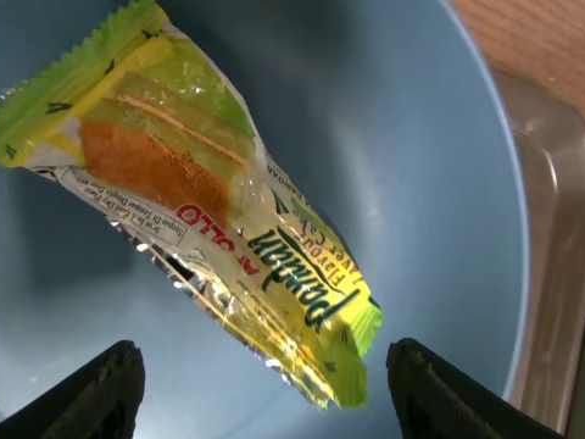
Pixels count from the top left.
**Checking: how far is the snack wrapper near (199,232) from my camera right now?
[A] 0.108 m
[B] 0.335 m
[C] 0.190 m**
[A] 0.108 m

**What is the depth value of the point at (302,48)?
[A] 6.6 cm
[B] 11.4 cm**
[B] 11.4 cm

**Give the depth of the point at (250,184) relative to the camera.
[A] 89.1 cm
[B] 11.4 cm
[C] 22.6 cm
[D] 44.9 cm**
[B] 11.4 cm

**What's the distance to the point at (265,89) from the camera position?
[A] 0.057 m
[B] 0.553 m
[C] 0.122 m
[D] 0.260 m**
[C] 0.122 m

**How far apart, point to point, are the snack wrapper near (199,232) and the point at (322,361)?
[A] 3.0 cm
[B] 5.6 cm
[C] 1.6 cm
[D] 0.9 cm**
[B] 5.6 cm

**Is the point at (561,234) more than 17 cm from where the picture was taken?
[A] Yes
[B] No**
[A] Yes

